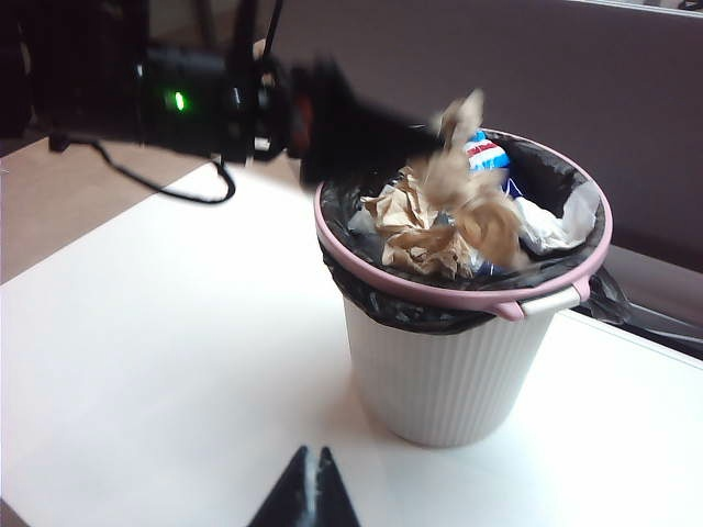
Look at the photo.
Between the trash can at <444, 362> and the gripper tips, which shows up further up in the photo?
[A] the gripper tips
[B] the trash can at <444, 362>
[B] the trash can at <444, 362>
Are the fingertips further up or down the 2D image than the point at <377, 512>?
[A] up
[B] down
[A] up
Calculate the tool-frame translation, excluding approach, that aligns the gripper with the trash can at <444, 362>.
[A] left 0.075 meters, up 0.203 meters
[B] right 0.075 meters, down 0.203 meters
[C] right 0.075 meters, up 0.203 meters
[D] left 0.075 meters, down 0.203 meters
[B] right 0.075 meters, down 0.203 meters
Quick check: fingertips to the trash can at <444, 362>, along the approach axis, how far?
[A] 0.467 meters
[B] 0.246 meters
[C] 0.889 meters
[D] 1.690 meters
[B] 0.246 meters
